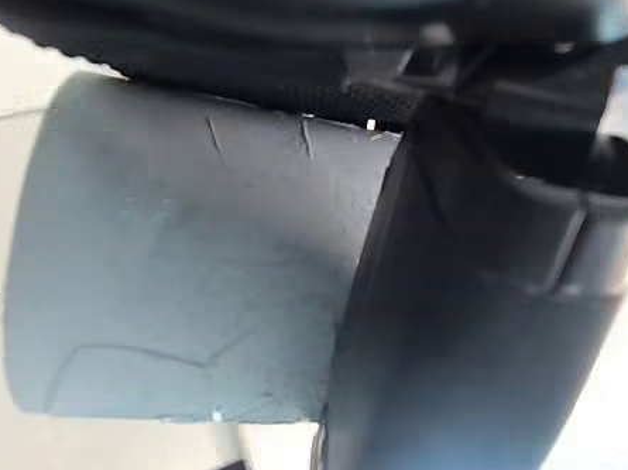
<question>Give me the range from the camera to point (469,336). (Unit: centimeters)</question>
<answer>5.8</answer>
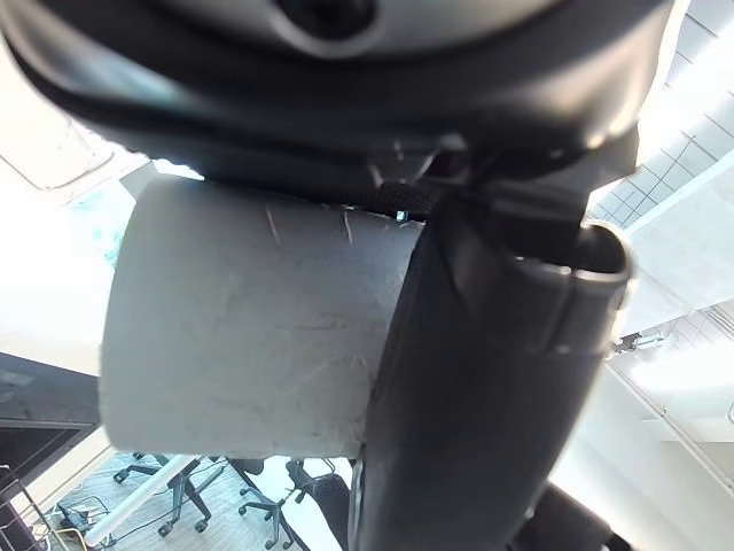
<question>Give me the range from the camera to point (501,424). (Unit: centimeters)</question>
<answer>6.1</answer>
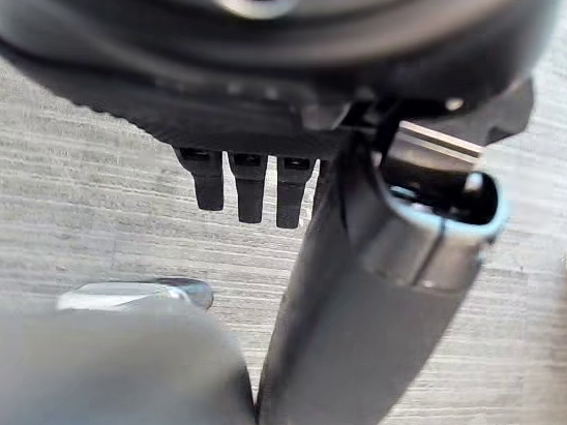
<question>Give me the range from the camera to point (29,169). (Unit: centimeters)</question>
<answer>55.2</answer>
